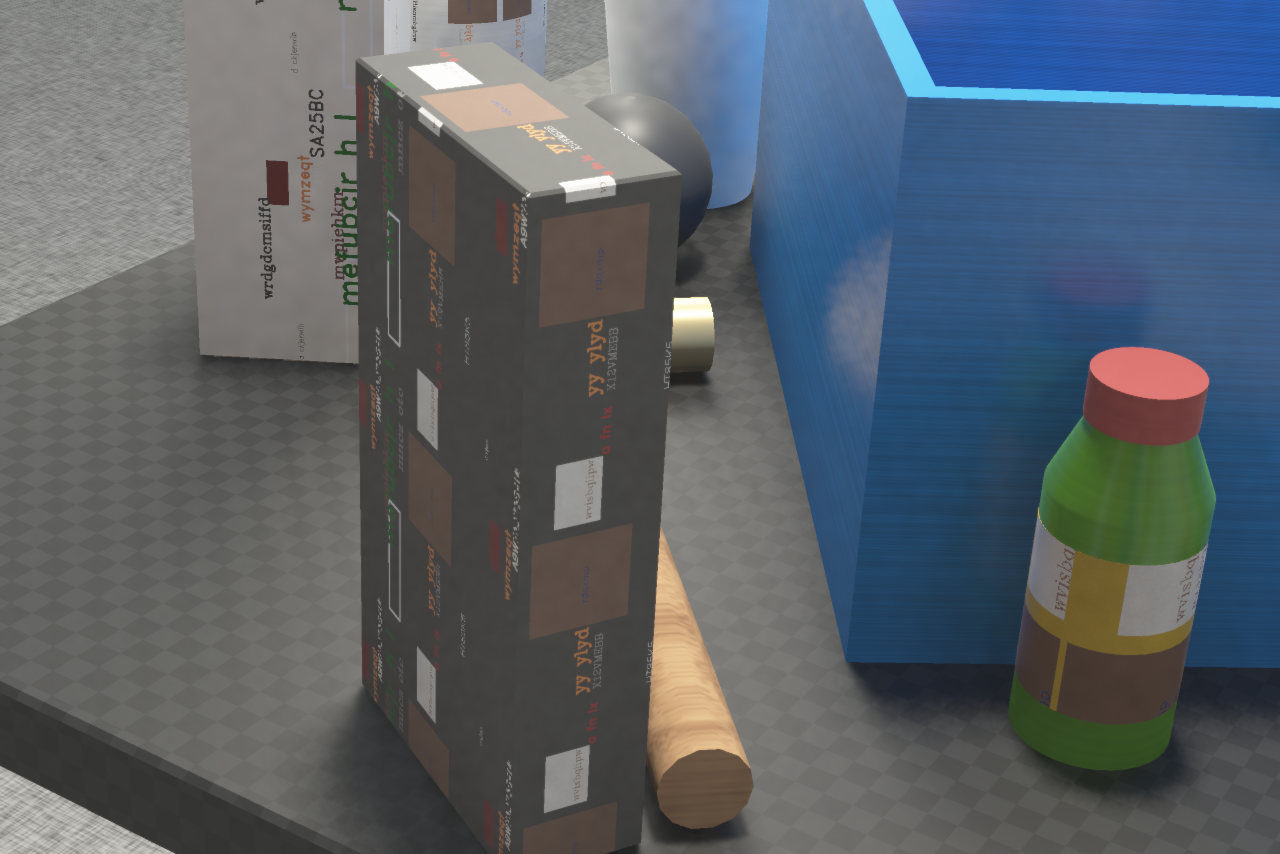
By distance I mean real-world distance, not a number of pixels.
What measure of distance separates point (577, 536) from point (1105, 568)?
5.85 inches

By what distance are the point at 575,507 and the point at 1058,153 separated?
6.45 inches

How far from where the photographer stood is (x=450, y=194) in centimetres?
49.8

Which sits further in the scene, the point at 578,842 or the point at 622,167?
the point at 578,842

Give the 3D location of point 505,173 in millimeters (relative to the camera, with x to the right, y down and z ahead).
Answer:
(-28, -54, 472)

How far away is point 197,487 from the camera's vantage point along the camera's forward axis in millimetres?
711

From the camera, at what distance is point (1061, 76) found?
2.850 feet

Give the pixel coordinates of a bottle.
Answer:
(1116, 566)

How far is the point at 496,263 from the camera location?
483 millimetres

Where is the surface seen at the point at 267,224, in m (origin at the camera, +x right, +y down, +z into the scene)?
(-0.128, -0.070, 0.769)

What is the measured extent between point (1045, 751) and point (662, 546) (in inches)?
4.88

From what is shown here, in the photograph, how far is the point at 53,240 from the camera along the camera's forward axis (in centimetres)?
298.9

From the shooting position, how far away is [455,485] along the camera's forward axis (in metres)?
0.528

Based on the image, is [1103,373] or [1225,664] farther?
[1225,664]

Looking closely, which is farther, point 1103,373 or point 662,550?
point 662,550

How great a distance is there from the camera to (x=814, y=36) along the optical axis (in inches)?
28.75

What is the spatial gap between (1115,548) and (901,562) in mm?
74

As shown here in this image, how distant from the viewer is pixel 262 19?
73.5 centimetres
